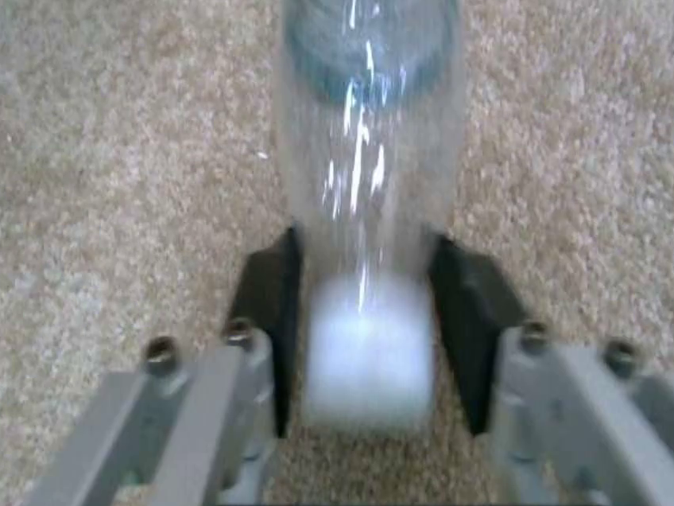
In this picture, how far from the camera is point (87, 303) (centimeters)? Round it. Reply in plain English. It's 14 centimeters away.
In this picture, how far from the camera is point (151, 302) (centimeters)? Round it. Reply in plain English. It's 14 centimeters away.
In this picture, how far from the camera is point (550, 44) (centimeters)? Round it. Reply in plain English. It's 16 centimeters away.
